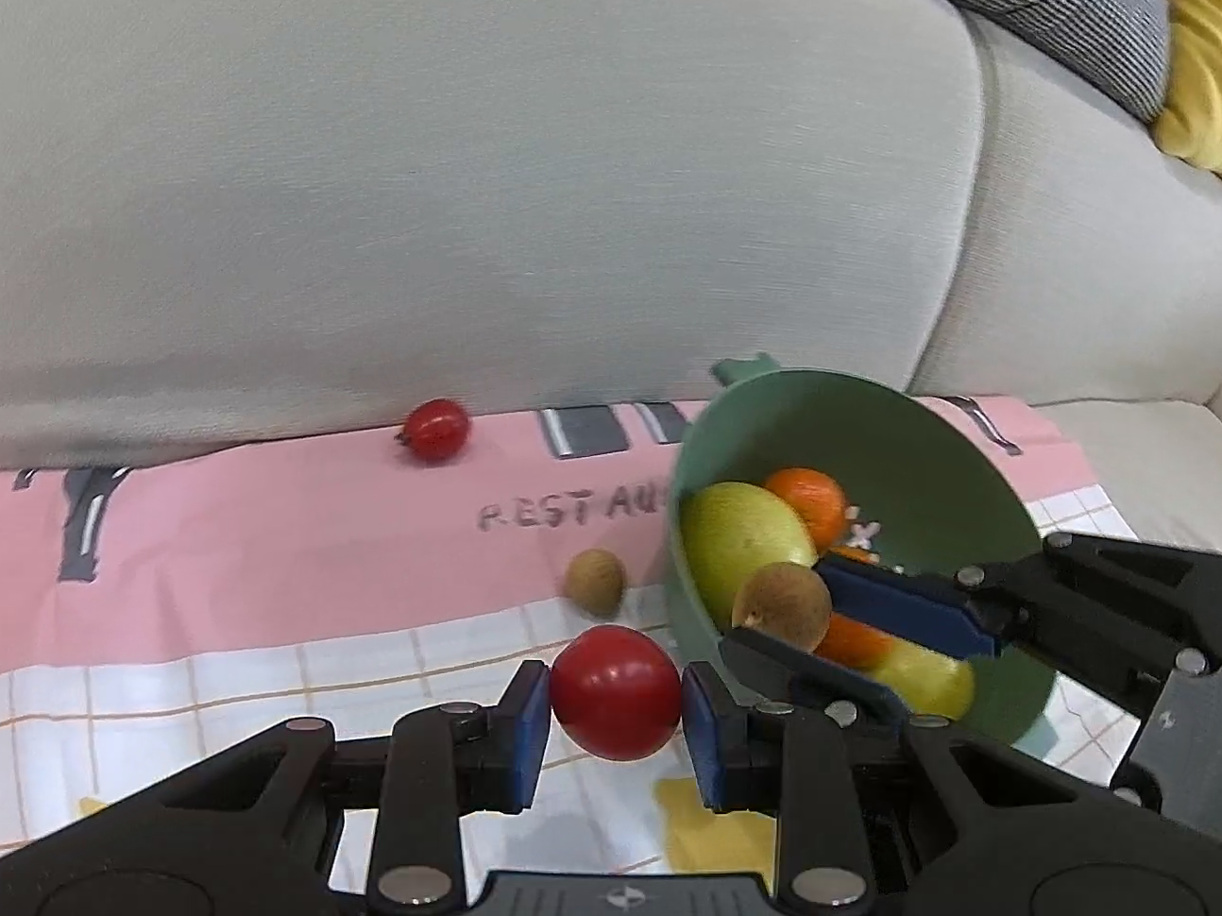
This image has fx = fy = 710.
1. Would nudging the camera leftward bring the green bowl at [906, 467] closer to the middle of the view?
no
2. Someone directly in front of the camera, looking back at it, wants to face the green bowl at [906, 467]. Should they turn left or right?
left
3. If someone said the yellow-green fruit at [738, 527] is nearer the camera than the glossy round red tomato at [618, 698], would they be wrong or right?
wrong
